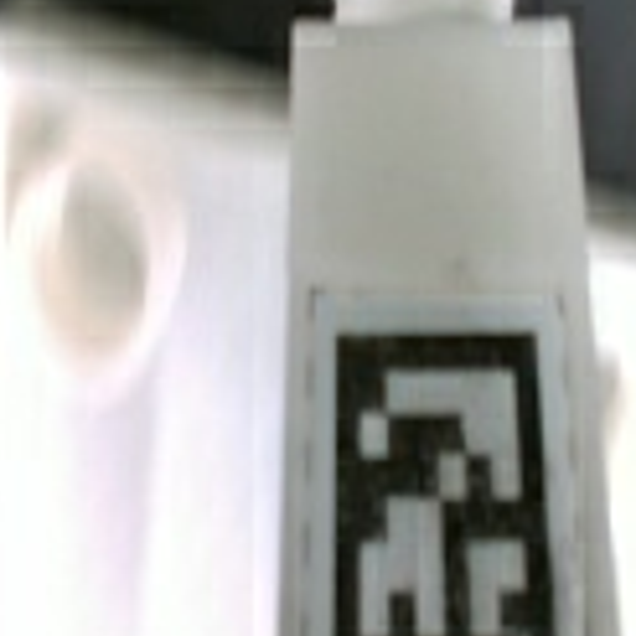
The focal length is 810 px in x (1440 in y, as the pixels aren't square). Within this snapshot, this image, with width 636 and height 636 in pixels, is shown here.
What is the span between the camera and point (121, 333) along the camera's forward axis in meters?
0.211

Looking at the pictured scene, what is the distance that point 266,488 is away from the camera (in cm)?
21.7

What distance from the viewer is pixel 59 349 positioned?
0.698 ft

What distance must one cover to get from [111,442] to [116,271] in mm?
26

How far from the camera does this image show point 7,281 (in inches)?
8.21

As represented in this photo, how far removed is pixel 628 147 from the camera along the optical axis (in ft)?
0.654

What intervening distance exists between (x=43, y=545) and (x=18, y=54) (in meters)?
0.072

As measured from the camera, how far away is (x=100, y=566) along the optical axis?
0.222m

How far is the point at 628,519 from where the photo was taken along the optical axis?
194mm

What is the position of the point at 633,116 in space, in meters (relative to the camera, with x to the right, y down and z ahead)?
(0.078, -0.028, 0.198)

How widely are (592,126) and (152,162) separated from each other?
10.9 centimetres

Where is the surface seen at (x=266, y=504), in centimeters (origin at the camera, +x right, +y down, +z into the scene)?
(-1.4, 2.8, 21.7)

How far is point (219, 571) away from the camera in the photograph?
221mm

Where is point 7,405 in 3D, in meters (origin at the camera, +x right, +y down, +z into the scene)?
(-0.079, 0.013, 0.216)

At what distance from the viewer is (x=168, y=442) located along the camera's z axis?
21.6 cm

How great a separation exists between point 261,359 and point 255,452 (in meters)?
0.014

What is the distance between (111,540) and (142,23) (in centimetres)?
7.6
